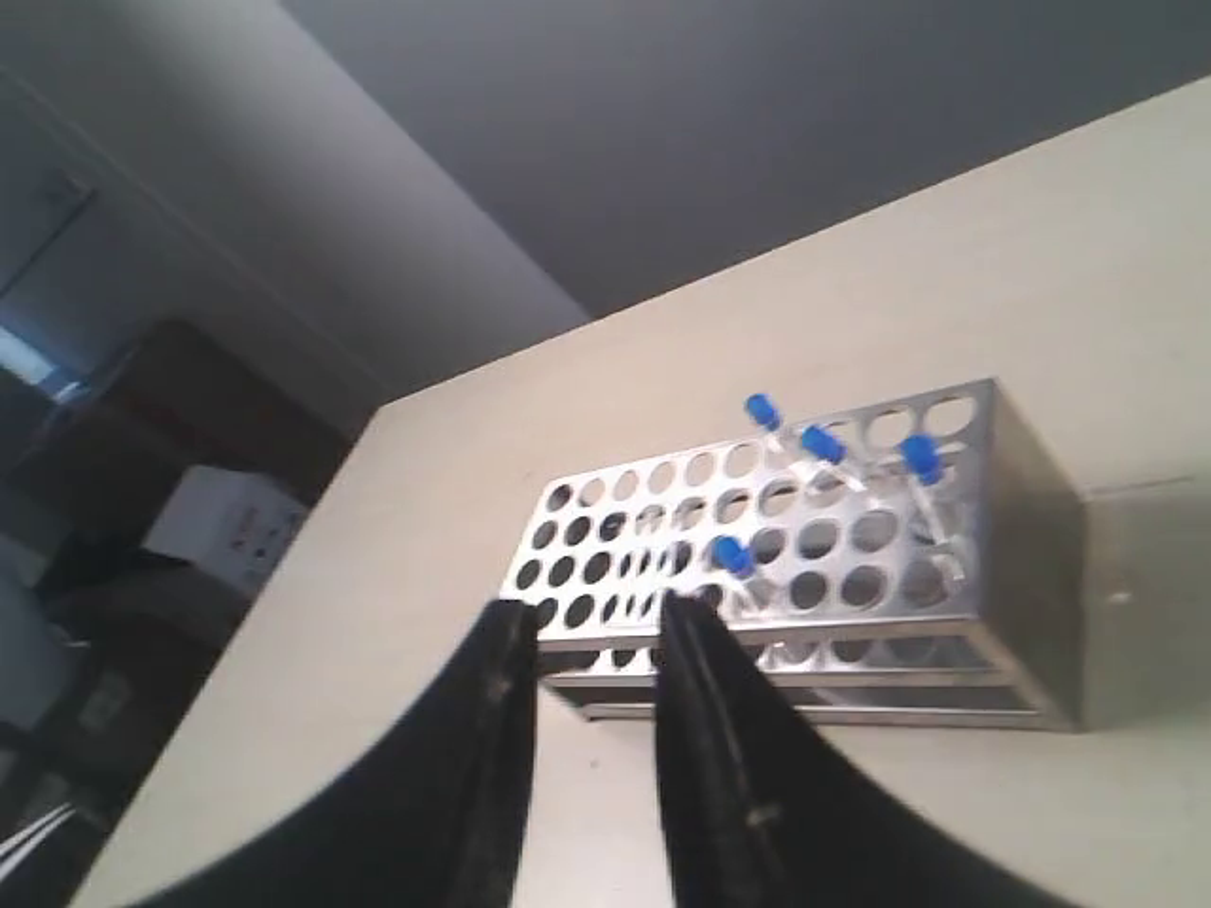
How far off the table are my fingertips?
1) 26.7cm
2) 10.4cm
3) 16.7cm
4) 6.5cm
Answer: 1)
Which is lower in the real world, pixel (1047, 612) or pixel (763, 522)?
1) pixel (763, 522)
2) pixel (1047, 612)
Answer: 2)
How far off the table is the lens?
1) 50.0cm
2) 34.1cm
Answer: 2)
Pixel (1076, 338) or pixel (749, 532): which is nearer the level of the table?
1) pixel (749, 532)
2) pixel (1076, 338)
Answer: 2)
